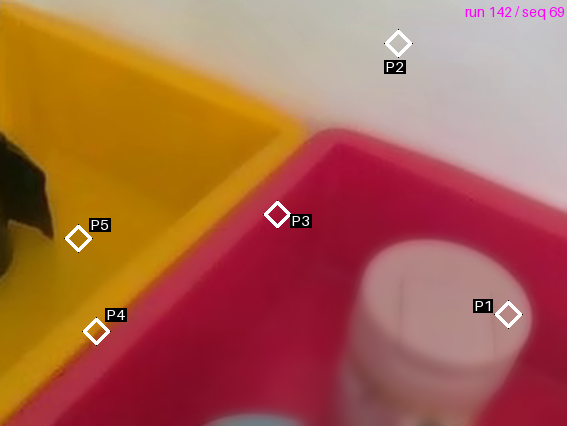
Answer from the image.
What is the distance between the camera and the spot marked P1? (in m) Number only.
0.21
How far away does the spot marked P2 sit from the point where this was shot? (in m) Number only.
0.29
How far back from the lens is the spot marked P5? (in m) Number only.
0.33
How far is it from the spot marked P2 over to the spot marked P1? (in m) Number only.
0.12
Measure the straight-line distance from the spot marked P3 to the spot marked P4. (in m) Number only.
0.09
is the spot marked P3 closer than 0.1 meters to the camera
No
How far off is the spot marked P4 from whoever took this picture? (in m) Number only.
0.20
